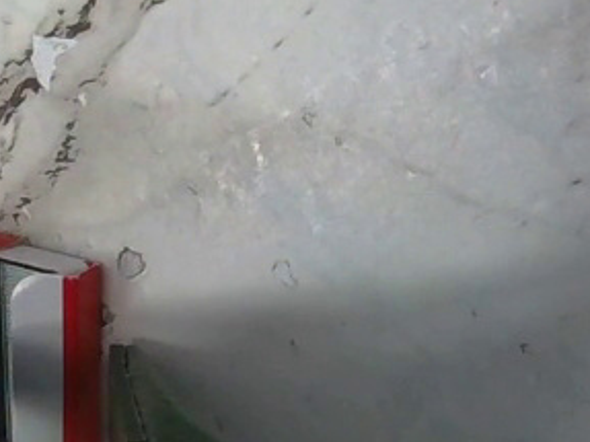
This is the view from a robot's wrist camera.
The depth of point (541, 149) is 4.4 inches.
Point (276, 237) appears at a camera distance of 5.2 inches.
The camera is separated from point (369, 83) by 4.7 inches.
